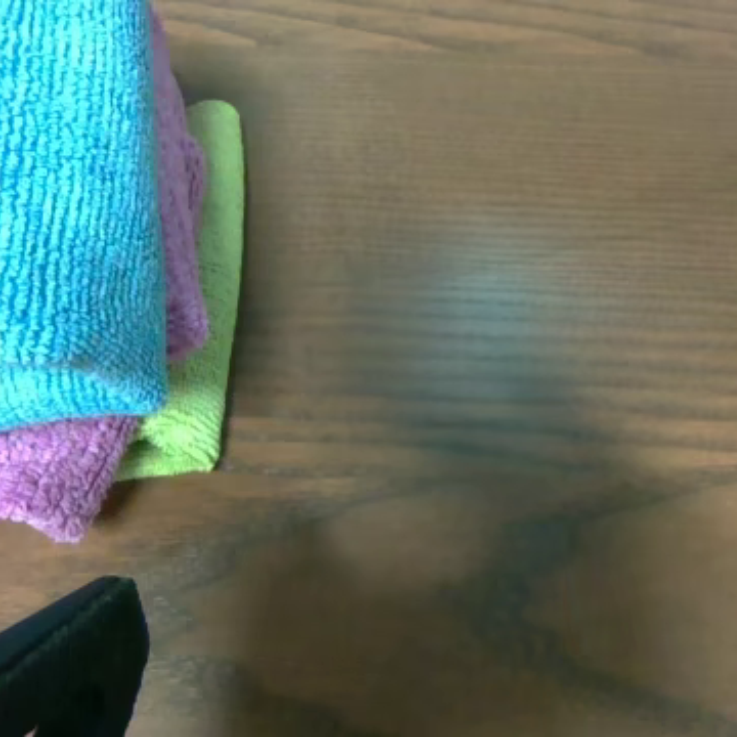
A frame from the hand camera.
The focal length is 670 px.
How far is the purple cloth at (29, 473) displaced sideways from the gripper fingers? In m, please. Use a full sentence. The arm's lateral step to align the jaws with the purple cloth at (29, 473) is 0.086 meters to the left.
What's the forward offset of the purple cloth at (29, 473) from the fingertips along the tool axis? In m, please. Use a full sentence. Moving straight along its axis, the tool tip reaches the level of the purple cloth at (29, 473) after 0.045 meters.
